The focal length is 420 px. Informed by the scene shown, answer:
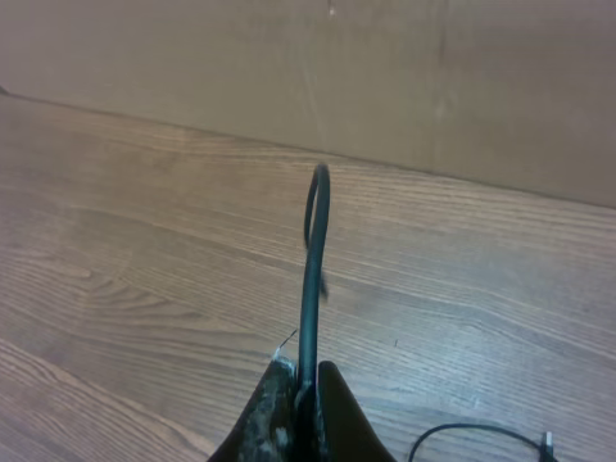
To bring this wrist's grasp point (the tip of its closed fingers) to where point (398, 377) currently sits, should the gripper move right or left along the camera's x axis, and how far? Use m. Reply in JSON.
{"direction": "right", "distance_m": 0.092}

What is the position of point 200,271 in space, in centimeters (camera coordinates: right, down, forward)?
(-13.7, 5.2, 53.8)

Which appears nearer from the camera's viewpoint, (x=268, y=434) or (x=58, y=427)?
(x=268, y=434)

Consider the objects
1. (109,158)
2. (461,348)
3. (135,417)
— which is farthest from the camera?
(109,158)

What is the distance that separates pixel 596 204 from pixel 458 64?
0.782ft

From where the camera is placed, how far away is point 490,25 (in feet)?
1.07

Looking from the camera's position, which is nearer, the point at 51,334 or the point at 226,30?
the point at 226,30

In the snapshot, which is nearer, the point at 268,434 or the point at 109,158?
the point at 268,434

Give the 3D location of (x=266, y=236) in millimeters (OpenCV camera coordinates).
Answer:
(-53, 7, 538)

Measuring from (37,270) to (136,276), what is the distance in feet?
0.56

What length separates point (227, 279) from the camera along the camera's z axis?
524 millimetres

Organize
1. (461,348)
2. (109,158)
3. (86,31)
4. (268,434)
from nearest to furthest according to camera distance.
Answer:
(268,434)
(461,348)
(86,31)
(109,158)

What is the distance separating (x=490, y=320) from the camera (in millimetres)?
430

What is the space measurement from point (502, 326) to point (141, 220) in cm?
48.5

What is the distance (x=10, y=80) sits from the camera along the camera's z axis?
753 millimetres

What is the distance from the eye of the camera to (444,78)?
1.278 feet

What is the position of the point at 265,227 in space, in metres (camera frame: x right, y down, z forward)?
(-0.056, -0.004, 0.544)

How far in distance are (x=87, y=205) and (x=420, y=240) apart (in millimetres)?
493

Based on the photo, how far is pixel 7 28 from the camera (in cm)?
60.1

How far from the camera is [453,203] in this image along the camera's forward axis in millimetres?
498

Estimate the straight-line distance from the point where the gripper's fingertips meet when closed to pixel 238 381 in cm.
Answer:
40.0

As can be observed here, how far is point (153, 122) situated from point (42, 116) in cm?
25.0

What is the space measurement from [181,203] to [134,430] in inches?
11.55

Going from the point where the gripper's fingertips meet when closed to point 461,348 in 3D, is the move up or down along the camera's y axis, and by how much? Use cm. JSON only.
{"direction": "down", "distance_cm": 8.6}

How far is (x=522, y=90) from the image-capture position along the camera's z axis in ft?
1.21

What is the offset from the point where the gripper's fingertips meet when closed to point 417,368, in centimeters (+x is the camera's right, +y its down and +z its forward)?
(11.2, 10.7, 33.1)

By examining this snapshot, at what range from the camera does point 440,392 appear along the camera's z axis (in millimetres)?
412
